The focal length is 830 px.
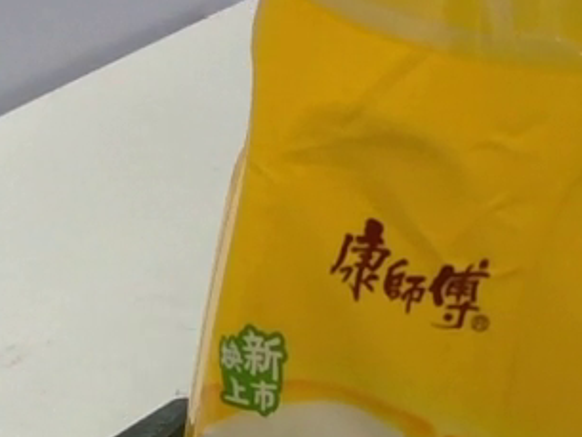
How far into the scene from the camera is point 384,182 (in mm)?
76

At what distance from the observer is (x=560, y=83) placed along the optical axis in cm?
7.4

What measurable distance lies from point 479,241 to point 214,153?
0.663m

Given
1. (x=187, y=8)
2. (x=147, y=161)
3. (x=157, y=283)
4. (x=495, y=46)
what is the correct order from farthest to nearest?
(x=187, y=8), (x=147, y=161), (x=157, y=283), (x=495, y=46)

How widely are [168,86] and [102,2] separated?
8.9 cm

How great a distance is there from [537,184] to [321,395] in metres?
0.029

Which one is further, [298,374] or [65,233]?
[65,233]

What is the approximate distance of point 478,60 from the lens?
73 millimetres

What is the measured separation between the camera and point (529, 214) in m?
0.075

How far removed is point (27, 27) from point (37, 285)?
0.241 meters

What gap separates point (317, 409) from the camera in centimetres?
7.9

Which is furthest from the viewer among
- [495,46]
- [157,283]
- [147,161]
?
[147,161]

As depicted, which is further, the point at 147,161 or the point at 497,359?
the point at 147,161

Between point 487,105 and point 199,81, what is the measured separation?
747 mm

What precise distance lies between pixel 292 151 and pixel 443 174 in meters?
0.014

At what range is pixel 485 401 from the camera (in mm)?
77

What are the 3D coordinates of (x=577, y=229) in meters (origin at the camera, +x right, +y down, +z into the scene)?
(0.027, 0.001, 0.076)

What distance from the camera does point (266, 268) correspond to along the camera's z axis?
8.1 centimetres

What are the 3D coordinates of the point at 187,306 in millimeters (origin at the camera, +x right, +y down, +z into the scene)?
(-71, 64, 606)

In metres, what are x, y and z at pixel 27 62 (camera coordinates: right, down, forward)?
(-0.217, -0.128, 0.755)

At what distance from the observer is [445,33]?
2.92 inches

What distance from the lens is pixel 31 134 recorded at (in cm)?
72.9
